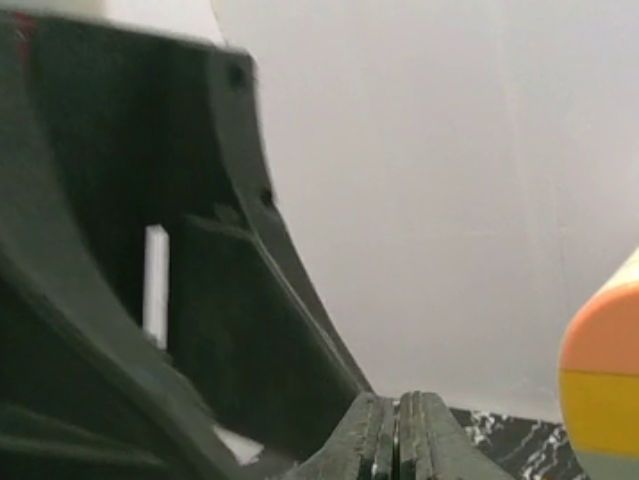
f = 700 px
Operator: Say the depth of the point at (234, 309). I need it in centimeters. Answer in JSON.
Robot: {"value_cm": 18.4}
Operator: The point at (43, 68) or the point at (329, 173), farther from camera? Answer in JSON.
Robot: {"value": "point at (329, 173)"}
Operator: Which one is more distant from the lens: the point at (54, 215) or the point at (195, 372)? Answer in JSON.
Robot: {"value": "point at (195, 372)"}
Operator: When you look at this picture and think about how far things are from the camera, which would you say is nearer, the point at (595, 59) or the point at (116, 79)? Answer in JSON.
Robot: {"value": "point at (116, 79)"}
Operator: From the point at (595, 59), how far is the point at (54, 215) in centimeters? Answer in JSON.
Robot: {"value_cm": 61.3}
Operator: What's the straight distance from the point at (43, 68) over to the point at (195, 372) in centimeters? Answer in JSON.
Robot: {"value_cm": 8.2}
